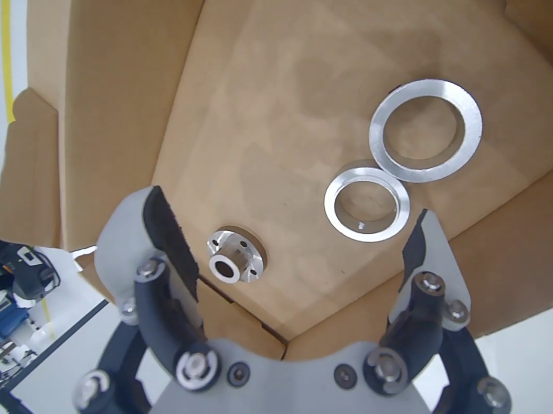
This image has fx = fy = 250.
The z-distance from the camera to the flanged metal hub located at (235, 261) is eight inches.
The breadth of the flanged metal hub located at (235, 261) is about two inches.
